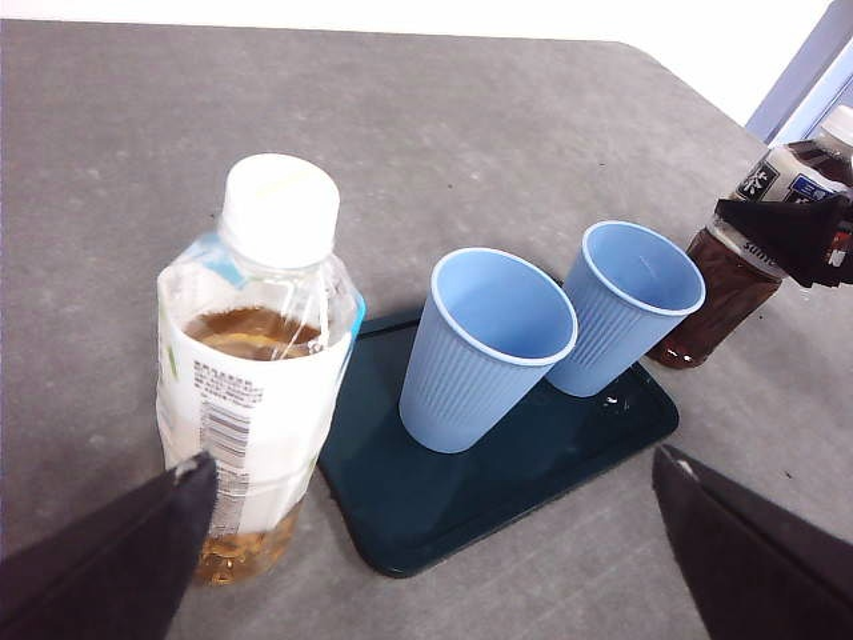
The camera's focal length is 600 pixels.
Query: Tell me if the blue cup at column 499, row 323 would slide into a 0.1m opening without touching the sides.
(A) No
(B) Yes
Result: (B) Yes
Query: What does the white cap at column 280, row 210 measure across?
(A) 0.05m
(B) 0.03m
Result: (B) 0.03m
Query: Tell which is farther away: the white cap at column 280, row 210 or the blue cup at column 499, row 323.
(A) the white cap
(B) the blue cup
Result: (B) the blue cup
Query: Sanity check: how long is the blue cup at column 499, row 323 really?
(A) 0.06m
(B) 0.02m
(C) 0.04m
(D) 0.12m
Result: (D) 0.12m
